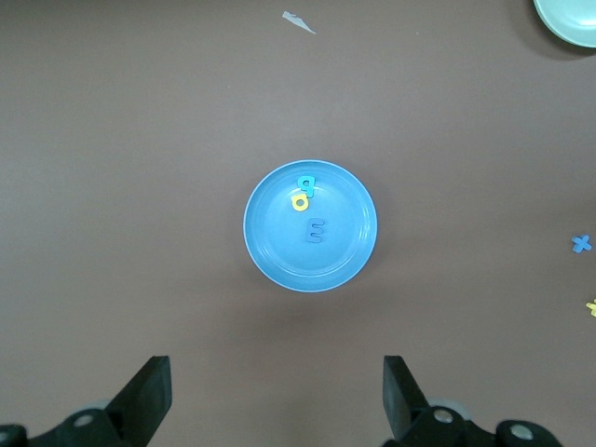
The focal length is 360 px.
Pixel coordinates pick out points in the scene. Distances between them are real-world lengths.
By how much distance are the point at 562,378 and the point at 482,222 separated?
0.30m

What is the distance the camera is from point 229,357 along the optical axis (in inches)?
23.10

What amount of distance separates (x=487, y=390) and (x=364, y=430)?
0.21 m

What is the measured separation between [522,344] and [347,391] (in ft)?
0.97

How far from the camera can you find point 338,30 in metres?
0.52

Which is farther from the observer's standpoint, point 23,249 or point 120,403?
point 23,249

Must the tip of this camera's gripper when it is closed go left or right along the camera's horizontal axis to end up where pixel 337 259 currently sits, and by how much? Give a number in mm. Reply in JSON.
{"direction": "right", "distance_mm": 67}

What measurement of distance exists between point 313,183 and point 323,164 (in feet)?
0.12

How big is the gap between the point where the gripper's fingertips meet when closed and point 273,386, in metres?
0.47

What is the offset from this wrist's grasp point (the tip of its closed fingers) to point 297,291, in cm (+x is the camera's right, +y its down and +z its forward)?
(0.5, 3.8, 40.6)

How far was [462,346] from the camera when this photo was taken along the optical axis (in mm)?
582

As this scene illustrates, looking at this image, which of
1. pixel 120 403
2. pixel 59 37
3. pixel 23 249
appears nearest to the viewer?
pixel 120 403

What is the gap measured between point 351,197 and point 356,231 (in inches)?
2.02

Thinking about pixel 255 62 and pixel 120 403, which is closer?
pixel 120 403

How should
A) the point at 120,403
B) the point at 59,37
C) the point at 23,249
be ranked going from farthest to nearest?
the point at 23,249, the point at 59,37, the point at 120,403

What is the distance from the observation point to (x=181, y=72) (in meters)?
0.53

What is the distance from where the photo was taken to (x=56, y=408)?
0.60 metres

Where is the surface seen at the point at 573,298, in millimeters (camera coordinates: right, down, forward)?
(434, 113, 570)

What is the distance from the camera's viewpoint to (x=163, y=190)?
553mm

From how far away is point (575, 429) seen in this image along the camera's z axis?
598 mm

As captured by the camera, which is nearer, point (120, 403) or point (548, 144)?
point (120, 403)

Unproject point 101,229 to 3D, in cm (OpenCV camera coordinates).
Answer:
(-31.3, 0.3, 56.1)

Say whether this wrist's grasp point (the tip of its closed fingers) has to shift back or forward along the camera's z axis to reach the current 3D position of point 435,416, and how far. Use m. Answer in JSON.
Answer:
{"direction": "back", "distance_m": 0.061}

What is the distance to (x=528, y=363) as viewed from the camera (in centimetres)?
58.4

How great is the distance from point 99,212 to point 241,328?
11.31 inches

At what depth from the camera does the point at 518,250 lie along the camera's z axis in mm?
561

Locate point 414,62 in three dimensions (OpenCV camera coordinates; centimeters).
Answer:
(16.7, -24.2, 52.6)
